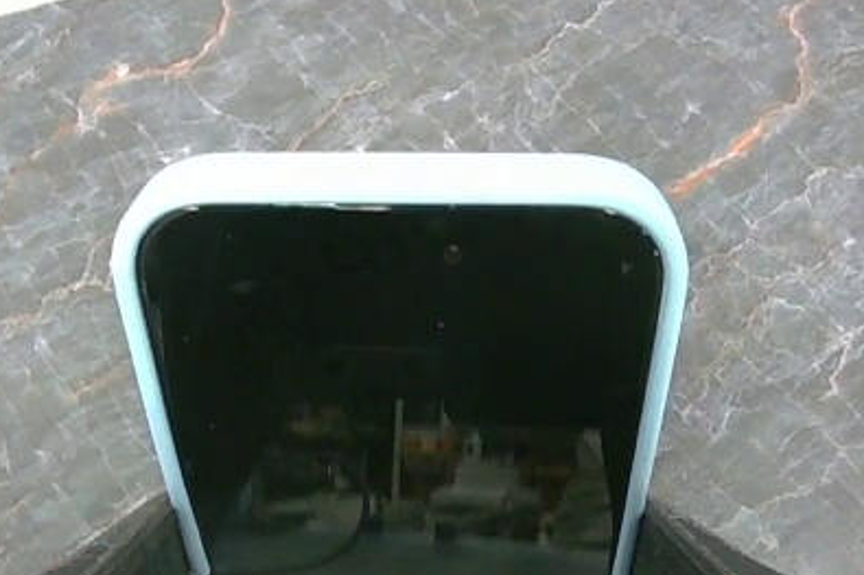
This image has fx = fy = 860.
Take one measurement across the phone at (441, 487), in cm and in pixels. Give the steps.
Actual size ≈ 7.5 cm
Opposite edges: (165, 483), (646, 491)
Size in pixels = √((646 - 165)² + (491 - 483)²) = 481 px
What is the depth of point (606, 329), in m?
0.12
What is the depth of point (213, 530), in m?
0.14
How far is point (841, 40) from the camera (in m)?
0.36
